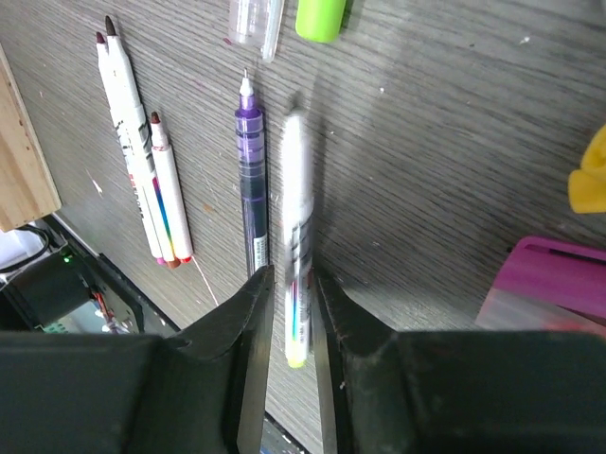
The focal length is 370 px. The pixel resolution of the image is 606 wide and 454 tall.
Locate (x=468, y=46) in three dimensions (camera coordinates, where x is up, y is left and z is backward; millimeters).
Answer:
(39, -36, -78)

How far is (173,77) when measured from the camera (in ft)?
0.483

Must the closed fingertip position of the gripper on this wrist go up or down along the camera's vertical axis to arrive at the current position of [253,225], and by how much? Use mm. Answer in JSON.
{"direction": "up", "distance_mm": 20}

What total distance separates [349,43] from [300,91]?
0.022 metres

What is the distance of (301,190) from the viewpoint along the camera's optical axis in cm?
12.4

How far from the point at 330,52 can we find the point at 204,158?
82 mm

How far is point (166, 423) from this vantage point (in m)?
0.042

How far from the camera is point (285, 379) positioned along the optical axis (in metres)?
0.223

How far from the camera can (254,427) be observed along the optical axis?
0.309 feet

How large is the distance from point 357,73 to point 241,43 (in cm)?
4.3

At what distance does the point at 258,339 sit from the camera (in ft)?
0.323

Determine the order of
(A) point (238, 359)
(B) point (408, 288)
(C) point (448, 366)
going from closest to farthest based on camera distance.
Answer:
(C) point (448, 366), (A) point (238, 359), (B) point (408, 288)

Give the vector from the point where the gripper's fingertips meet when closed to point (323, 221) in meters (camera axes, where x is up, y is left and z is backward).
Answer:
(0.021, -0.011, 0.016)

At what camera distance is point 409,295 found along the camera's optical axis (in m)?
0.124

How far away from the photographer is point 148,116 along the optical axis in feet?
0.572

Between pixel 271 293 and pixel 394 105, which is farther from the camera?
pixel 271 293

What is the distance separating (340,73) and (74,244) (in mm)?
378

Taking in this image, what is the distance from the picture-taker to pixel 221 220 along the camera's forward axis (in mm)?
179

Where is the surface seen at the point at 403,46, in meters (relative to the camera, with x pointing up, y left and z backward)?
(0.043, -0.025, -0.086)

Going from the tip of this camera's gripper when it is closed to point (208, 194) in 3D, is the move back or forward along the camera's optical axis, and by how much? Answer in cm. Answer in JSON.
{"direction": "forward", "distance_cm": 2.5}

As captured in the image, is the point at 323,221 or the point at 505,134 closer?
the point at 505,134

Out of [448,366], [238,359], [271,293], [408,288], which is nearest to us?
[448,366]

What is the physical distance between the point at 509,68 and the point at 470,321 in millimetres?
72

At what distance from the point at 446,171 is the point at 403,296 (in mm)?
49

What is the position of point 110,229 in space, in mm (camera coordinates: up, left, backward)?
(2, 151, -298)

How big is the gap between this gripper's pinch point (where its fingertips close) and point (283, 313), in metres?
0.043

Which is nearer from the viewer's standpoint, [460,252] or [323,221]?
[460,252]
